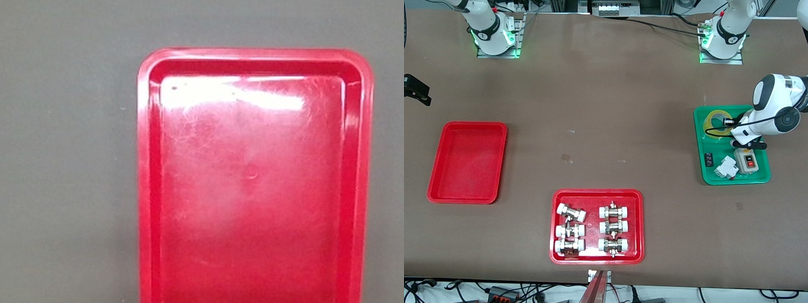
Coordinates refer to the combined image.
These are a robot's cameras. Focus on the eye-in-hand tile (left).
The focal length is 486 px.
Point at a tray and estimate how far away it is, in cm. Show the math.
Pixel: (256, 189)
Endpoints: (138, 190), (366, 193)
Size in pixels = √((366 − 138)² + (193 − 190)²) = 228 px
True size ≈ 26.6 cm
Depth = focal length × true size / size in pixels = 486 × 26.6 / 228 = 56.7 cm
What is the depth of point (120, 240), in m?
0.60
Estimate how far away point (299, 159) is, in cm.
58.1
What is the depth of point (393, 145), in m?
0.58
